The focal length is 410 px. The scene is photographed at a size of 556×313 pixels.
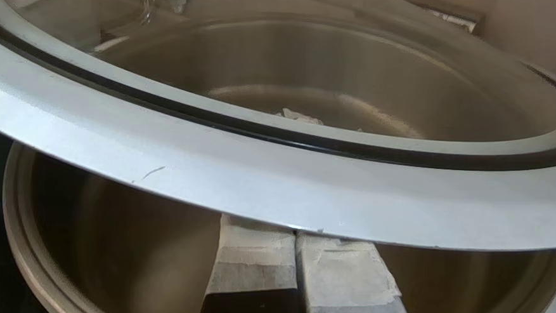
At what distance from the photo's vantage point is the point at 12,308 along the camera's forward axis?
266 millimetres

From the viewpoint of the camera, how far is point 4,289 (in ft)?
0.908

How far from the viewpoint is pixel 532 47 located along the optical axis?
341 millimetres

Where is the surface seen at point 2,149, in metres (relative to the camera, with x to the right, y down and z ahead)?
(-0.276, -0.007, 0.387)

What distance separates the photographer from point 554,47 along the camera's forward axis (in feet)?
1.090

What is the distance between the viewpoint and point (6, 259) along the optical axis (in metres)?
0.294

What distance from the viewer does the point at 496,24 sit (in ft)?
1.152

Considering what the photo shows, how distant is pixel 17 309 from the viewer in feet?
0.872

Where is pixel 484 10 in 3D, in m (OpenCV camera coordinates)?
(0.174, -0.124, 0.353)

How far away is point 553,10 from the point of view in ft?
1.064

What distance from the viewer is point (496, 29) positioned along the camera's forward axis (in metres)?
0.352
